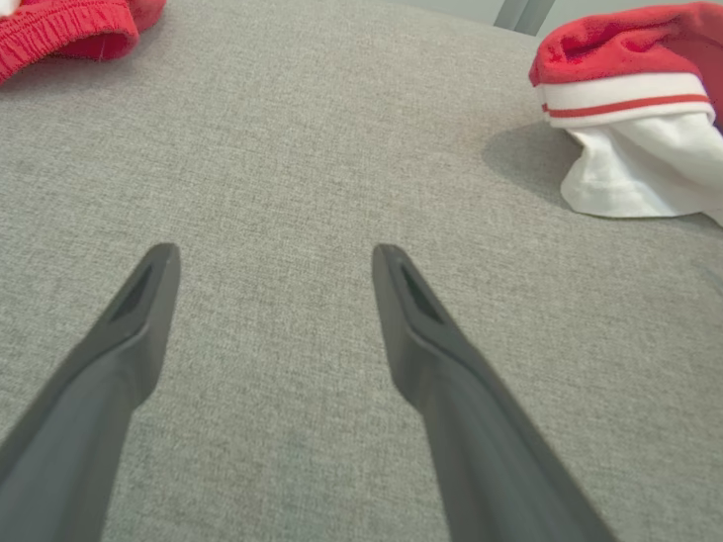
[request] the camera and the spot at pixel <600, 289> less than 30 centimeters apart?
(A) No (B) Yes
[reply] (B)
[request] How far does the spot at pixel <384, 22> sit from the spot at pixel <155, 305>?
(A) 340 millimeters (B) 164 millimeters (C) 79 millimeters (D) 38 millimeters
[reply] (A)
